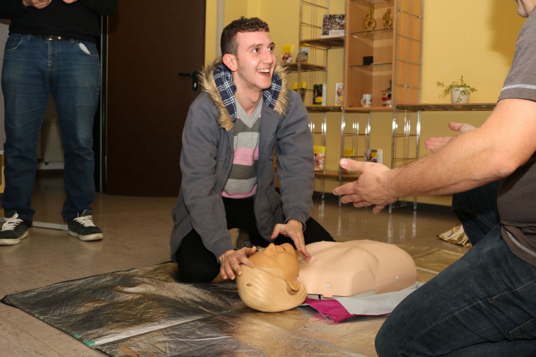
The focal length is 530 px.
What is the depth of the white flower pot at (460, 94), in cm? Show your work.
Opposite edges: (450, 92), (471, 92)
True size ≈ 17.1 cm
Size in the image = 471 − 450 = 21 px
Depth = focal length × true size ÷ size in the image = 530 × 17.1 ÷ 21 = 431.6 cm
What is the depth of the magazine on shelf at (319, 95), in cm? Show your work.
Opposite edges: (319, 83), (319, 105)
True size ≈ 21.4 cm
Size in the image = 105 − 83 = 22 px
Depth = focal length × true size ÷ size in the image = 530 × 21.4 ÷ 22 = 515.5 cm
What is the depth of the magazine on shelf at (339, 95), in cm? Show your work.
Opposite edges: (339, 82), (339, 105)
True size ≈ 22.9 cm
Size in the image = 105 − 82 = 23 px
Depth = focal length × true size ÷ size in the image = 530 × 22.9 ÷ 23 = 527.7 cm
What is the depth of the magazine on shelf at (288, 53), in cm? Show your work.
Opposite edges: (287, 44), (287, 63)
True size ≈ 19.7 cm
Size in the image = 63 − 44 = 19 px
Depth = focal length × true size ÷ size in the image = 530 × 19.7 ÷ 19 = 549.5 cm
